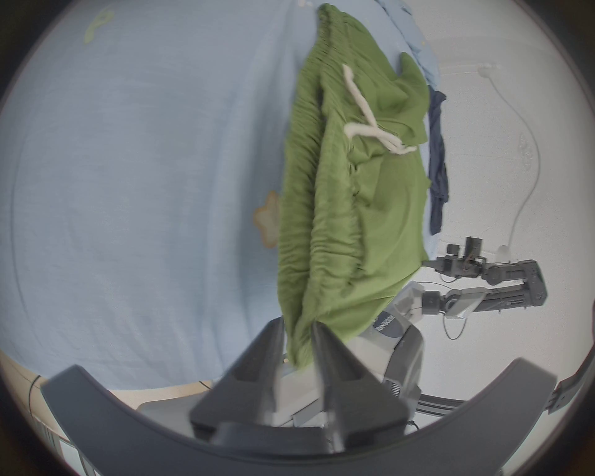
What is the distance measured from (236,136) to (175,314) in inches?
4.43

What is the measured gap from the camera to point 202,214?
0.263 ft

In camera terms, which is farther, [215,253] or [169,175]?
[215,253]

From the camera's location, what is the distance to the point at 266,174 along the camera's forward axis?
100 mm

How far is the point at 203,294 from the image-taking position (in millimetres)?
86

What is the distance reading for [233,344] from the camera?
10.4cm

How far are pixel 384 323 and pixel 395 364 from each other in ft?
0.294

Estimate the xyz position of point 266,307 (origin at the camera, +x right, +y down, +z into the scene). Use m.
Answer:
(-0.024, 0.053, 0.118)

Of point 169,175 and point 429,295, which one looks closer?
point 169,175

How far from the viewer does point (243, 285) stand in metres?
0.102

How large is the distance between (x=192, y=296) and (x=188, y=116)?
10.2cm

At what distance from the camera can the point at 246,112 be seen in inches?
3.23

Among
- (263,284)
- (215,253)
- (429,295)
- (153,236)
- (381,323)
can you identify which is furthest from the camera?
(429,295)

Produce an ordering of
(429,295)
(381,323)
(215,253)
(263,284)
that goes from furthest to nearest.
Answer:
(429,295), (381,323), (263,284), (215,253)

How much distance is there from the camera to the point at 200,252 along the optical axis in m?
0.082

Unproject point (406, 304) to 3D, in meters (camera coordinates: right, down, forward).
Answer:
(0.330, 0.199, 0.410)

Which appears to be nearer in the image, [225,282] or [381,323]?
[225,282]

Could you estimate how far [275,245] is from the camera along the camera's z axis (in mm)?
114

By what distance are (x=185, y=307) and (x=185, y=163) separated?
0.269ft

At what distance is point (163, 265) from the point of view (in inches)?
2.77

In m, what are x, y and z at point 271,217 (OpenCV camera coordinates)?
(-0.017, -0.015, 0.107)
